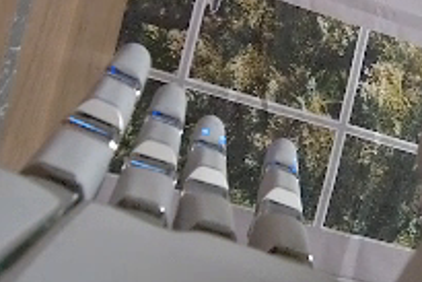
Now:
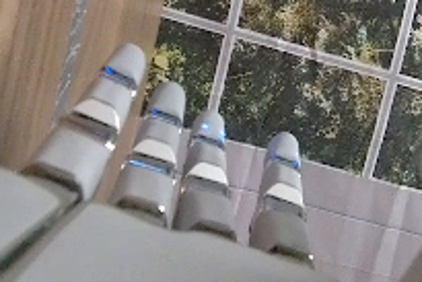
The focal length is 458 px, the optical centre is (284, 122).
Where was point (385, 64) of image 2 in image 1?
[334, 114]
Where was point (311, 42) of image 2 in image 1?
[262, 92]
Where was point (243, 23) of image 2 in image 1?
[194, 74]
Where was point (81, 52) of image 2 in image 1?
[10, 111]
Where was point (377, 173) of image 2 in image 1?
[328, 223]
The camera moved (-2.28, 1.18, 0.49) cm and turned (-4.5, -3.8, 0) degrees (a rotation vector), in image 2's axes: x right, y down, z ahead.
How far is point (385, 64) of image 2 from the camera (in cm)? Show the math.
Same point in image 1: (334, 114)
Lens distortion: small, but non-square pixels can throw off triangulation
Estimated depth ≈ 54.7 cm
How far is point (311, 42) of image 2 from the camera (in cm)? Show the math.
Same point in image 1: (262, 92)
Lens distortion: small, but non-square pixels can throw off triangulation
Estimated depth ≈ 53.9 cm
